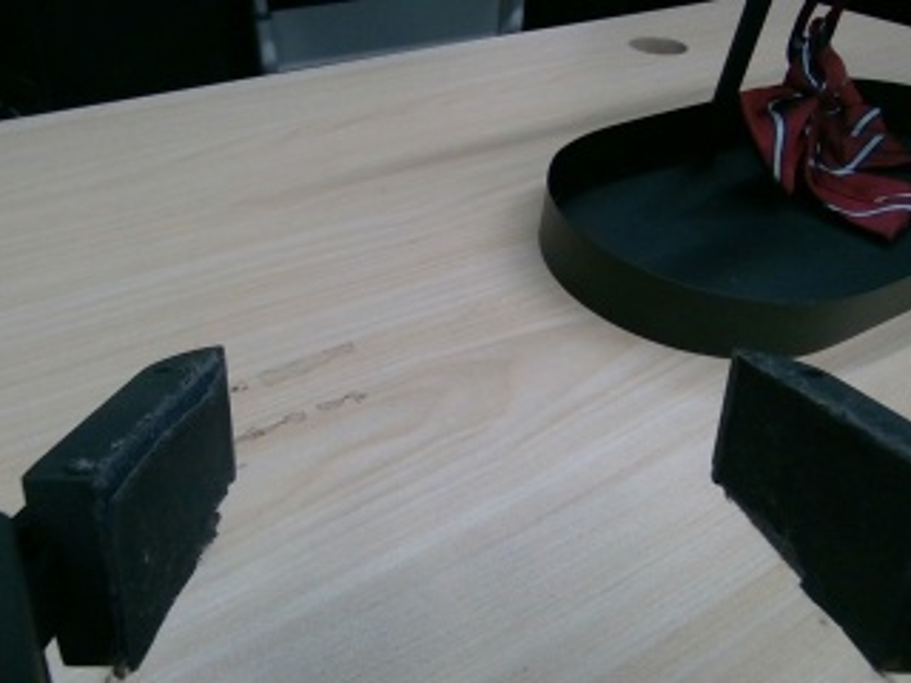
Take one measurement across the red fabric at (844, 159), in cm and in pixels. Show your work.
Actual span ~ 10.8 cm
Endpoints: (788, 58), (888, 237)
Span in the image = sqrt((888 - 788)**2 + (237 - 58)**2) = 205 px
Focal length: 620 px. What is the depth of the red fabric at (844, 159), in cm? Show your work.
Distance from the camera = focal length * actual span / span in the image = 620 * 10.8 / 205 = 32.7 cm
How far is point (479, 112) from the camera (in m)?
0.426
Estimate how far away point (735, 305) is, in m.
0.234
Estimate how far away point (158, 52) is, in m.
1.245
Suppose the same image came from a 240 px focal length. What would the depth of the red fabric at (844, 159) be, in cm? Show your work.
Distance from the camera = focal length * actual span / span in the image = 240 * 10.8 / 205 = 12.6 cm
